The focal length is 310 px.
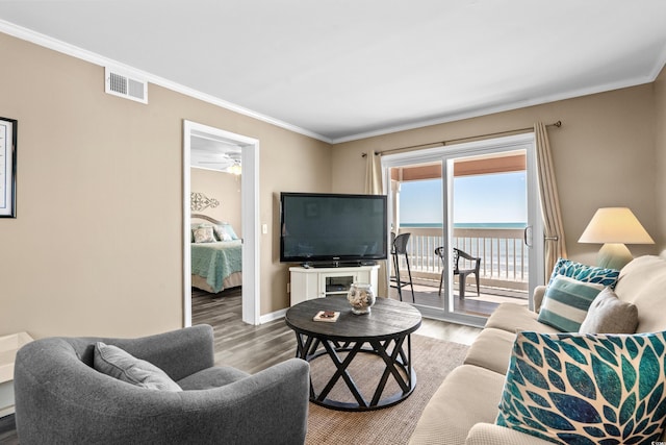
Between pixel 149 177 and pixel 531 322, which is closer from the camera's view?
pixel 531 322

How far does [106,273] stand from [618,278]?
3.69 meters

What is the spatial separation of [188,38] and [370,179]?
282 cm

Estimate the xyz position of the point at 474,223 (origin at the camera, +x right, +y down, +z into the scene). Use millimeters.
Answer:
(2048, 15, 4520)

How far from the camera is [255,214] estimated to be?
382 cm

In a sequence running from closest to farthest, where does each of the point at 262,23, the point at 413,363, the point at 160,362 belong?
the point at 160,362, the point at 262,23, the point at 413,363

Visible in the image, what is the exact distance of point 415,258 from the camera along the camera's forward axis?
4.89m

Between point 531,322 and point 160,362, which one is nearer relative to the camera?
point 160,362

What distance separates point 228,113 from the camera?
3.49 meters

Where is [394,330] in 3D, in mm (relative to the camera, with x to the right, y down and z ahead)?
(397, 694, 1994)

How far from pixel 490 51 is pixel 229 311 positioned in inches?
164

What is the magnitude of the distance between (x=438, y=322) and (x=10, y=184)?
4162 millimetres

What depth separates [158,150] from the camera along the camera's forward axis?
9.44 feet

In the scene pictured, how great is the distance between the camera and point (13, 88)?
2102 mm

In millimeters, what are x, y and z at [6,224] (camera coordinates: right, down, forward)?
(-2179, 14, 2078)

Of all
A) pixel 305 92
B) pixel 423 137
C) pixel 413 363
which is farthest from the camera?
pixel 423 137

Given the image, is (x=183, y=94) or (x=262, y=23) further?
(x=183, y=94)

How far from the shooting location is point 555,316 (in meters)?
2.02

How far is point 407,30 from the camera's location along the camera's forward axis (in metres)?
2.16

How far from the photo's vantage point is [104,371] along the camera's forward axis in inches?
42.8

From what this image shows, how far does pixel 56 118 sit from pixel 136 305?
1.58 metres

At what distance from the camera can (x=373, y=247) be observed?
4.23m

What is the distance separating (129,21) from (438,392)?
9.29 ft
